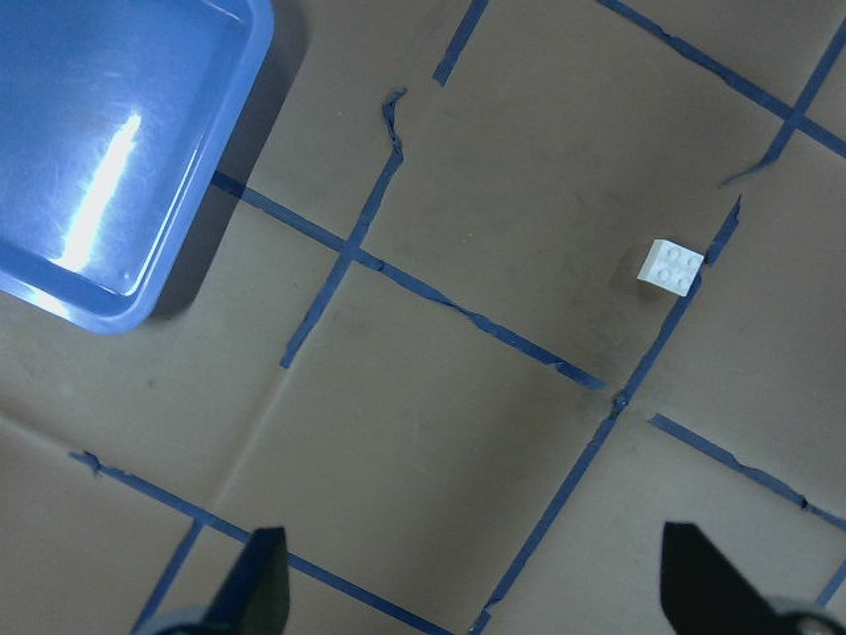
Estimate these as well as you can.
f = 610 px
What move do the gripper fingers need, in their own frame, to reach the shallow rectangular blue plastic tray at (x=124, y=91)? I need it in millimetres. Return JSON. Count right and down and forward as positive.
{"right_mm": -225, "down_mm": -185, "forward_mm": 293}
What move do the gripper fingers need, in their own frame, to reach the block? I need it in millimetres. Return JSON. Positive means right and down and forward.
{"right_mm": 162, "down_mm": -64, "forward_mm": 287}
